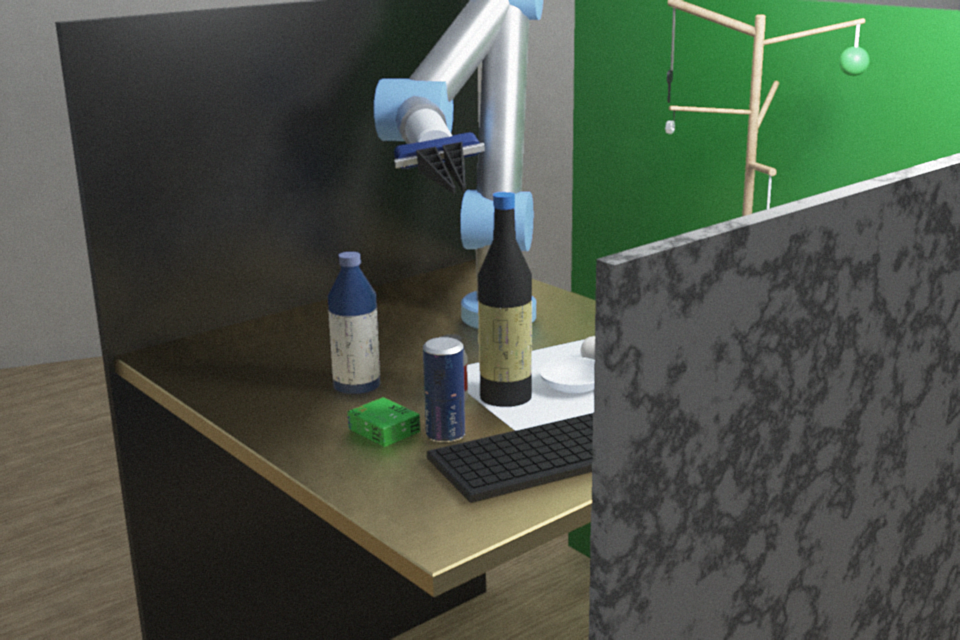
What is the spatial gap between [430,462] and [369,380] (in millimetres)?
249

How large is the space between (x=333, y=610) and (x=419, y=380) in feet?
2.520

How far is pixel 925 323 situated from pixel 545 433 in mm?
501

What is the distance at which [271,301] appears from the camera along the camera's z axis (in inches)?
79.32

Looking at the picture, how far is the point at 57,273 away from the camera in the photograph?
3795 mm

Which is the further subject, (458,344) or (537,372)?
(537,372)

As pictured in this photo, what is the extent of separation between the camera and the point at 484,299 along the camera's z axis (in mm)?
1599

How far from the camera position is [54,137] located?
11.985ft

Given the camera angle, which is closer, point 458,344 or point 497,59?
point 458,344

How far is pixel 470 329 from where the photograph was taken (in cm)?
193.5

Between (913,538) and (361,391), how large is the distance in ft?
2.548

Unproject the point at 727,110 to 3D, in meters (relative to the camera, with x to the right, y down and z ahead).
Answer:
(0.374, -0.316, 1.746)

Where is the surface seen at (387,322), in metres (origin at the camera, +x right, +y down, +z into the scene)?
(-0.158, 0.004, 1.973)

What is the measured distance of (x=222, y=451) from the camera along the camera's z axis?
2.030 meters

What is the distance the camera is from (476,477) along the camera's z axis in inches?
55.67

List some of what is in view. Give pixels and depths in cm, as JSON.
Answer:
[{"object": "bowl", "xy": [569, 374], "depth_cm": 173.4}, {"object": "ball", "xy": [854, 61], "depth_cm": 170.0}]

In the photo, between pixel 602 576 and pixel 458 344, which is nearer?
pixel 602 576

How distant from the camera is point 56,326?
3851 millimetres
